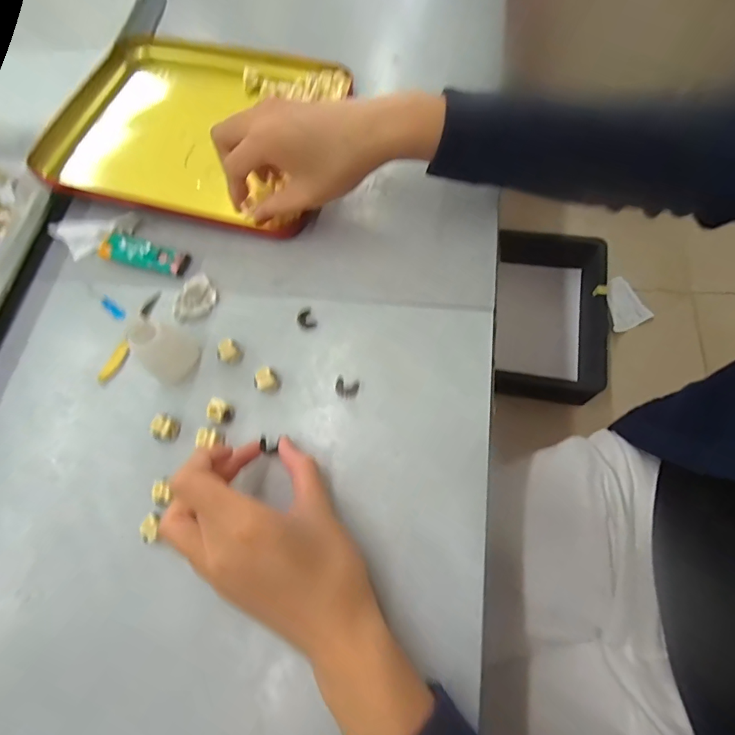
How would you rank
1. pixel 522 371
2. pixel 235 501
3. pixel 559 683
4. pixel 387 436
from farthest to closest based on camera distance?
pixel 522 371 > pixel 559 683 > pixel 387 436 > pixel 235 501

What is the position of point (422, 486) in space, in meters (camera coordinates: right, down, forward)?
(0.036, 0.077, 0.281)

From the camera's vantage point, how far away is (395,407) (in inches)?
11.91

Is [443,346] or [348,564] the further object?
[443,346]

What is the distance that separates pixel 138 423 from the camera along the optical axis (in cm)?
31.4

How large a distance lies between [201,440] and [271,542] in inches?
4.14

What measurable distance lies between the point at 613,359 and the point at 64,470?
109.8 centimetres

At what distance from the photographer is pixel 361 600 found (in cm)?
22.2

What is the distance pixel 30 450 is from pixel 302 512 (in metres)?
0.227

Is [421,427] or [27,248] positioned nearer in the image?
[421,427]

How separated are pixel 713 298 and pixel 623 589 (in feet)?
3.268

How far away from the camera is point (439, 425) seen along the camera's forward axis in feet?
0.966

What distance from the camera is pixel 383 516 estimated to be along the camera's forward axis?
0.898 ft

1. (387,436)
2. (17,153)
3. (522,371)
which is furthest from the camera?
(522,371)

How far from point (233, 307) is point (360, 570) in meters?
0.217

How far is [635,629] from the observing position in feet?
1.112

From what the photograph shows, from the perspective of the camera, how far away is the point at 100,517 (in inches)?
11.52

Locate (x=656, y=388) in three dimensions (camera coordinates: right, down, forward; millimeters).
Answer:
(676, 49, 1016)

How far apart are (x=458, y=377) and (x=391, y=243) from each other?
134 millimetres

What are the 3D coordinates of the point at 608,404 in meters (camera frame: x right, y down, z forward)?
(0.562, 0.086, 1.014)

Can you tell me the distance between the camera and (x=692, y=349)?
1047mm

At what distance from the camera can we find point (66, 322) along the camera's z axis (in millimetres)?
348

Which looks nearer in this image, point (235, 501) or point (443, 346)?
point (235, 501)
